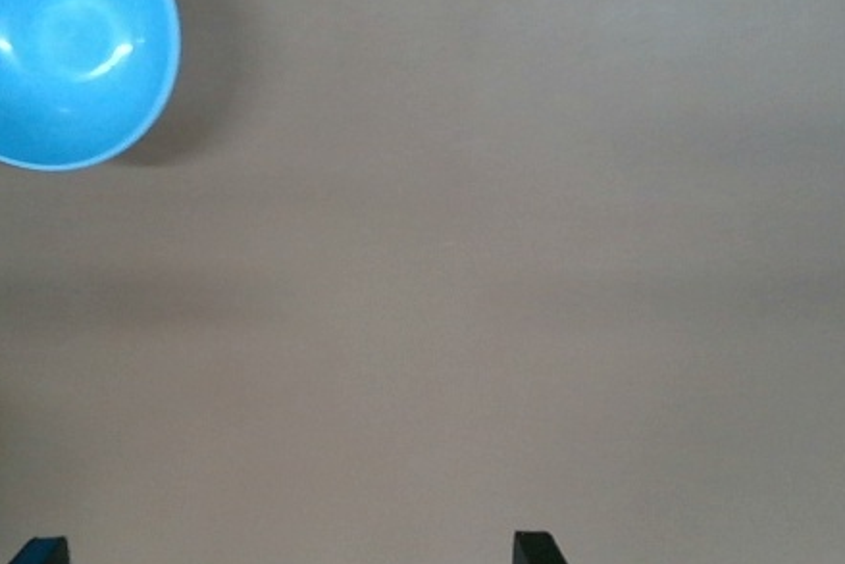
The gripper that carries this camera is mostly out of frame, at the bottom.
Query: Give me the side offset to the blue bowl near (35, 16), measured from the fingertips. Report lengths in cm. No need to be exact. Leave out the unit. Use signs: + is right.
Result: -16
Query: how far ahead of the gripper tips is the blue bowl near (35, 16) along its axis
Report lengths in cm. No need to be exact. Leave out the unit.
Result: 25
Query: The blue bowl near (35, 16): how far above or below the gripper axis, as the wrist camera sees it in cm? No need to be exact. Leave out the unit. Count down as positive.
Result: -18
